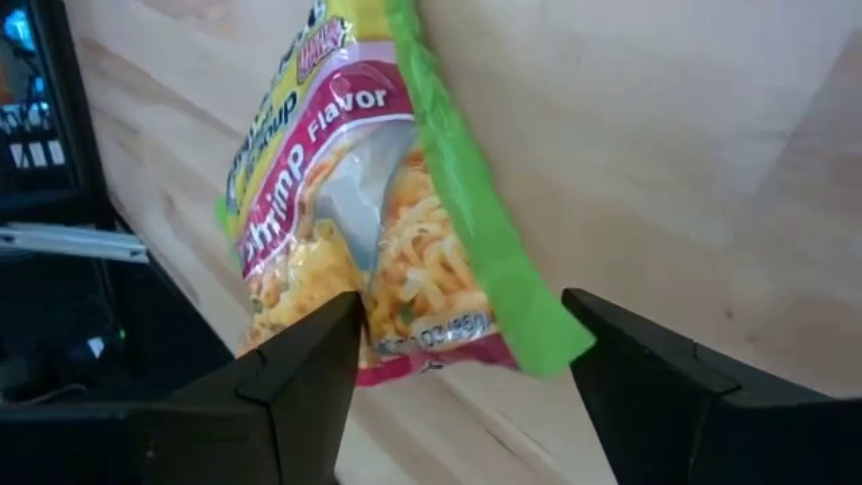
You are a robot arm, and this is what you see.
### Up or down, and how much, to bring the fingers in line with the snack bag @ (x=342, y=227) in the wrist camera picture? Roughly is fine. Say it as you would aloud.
Up: two centimetres

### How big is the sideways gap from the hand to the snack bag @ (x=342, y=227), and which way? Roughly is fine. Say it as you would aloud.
Left: three centimetres

